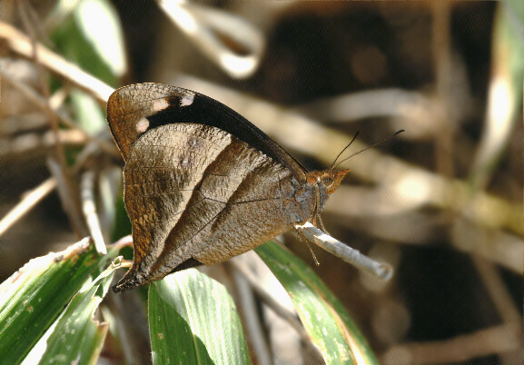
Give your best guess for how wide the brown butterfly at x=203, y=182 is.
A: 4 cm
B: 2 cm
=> A
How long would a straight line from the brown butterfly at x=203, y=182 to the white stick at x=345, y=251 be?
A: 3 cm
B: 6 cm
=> A
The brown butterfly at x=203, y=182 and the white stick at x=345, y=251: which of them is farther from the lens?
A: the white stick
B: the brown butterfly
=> B
